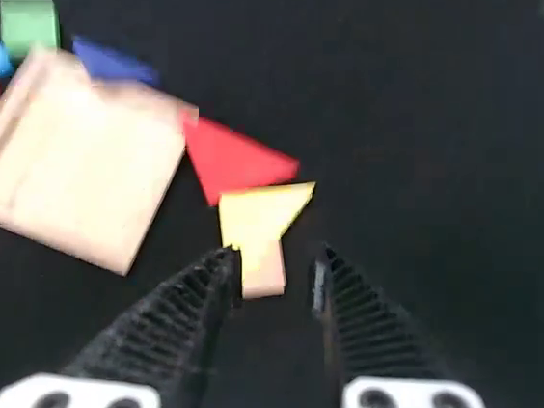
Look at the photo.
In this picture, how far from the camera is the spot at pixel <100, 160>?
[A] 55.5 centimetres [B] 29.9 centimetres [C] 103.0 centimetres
[B] 29.9 centimetres
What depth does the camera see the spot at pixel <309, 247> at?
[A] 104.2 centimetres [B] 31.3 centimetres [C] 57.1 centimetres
[B] 31.3 centimetres
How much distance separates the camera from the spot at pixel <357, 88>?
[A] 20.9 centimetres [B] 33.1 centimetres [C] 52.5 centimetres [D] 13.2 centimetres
[B] 33.1 centimetres
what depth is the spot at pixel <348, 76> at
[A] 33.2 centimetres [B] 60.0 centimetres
[A] 33.2 centimetres
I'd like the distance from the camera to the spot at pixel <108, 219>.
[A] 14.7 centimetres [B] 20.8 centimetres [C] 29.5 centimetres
[C] 29.5 centimetres
